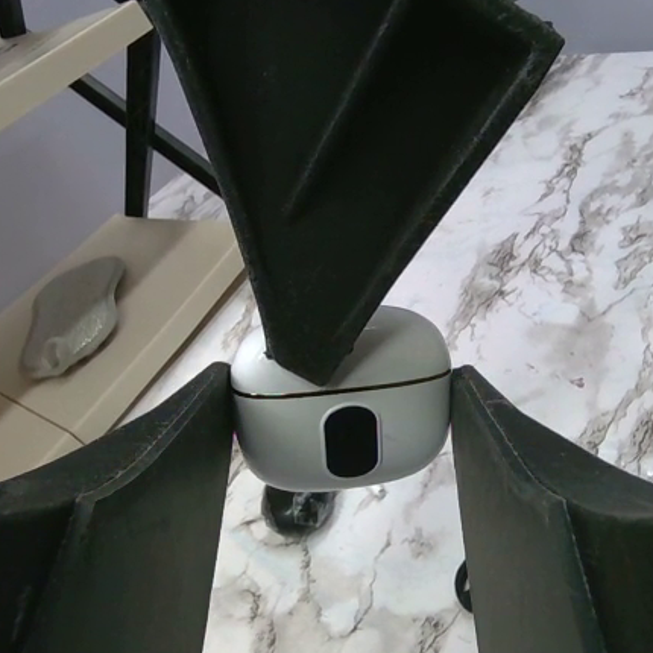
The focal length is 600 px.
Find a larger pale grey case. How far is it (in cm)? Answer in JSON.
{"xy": [343, 444], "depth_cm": 13.6}
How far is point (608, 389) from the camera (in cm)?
33.8
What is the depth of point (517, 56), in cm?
9.0
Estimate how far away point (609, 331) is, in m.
0.367
